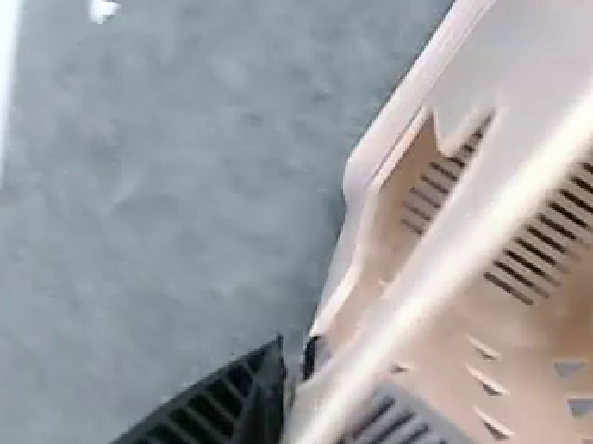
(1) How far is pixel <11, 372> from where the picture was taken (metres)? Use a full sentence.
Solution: From where the picture was taken, pixel <11, 372> is about 0.375 m away.
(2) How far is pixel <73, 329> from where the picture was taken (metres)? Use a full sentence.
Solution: From where the picture was taken, pixel <73, 329> is about 0.348 m away.
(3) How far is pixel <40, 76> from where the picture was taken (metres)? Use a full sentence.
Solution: From where the picture was taken, pixel <40, 76> is about 0.337 m away.
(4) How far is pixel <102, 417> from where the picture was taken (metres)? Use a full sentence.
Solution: From where the picture was taken, pixel <102, 417> is about 0.346 m away.
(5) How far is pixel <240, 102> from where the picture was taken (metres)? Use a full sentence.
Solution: From where the picture was taken, pixel <240, 102> is about 0.285 m away.
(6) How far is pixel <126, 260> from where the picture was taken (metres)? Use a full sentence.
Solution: From where the picture was taken, pixel <126, 260> is about 0.325 m away.
